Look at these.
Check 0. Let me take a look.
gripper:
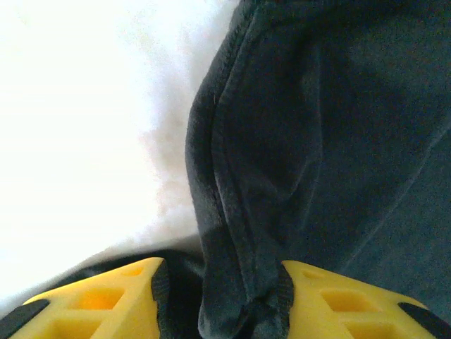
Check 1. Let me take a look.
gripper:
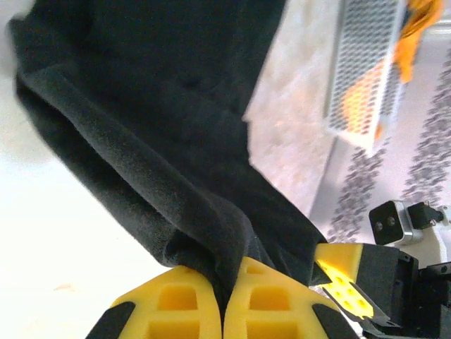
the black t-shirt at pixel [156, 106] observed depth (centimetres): 22.6
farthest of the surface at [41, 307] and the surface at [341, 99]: surface at [341, 99]
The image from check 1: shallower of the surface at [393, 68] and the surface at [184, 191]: surface at [184, 191]
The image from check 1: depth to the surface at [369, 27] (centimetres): 47.0
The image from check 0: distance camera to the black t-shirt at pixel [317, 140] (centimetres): 13.2
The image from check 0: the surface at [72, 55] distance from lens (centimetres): 10.7
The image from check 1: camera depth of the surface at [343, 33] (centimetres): 51.1
